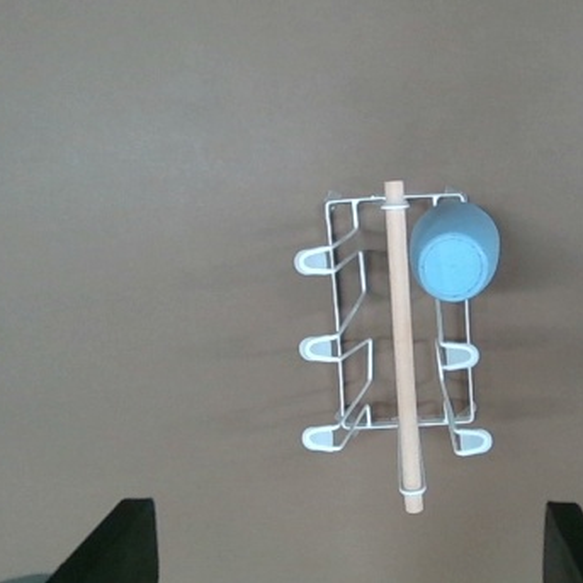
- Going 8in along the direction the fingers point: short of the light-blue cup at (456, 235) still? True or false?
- True
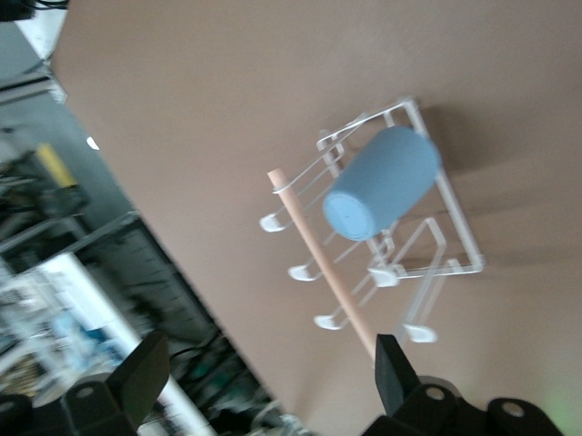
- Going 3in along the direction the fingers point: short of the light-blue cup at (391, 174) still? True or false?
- True
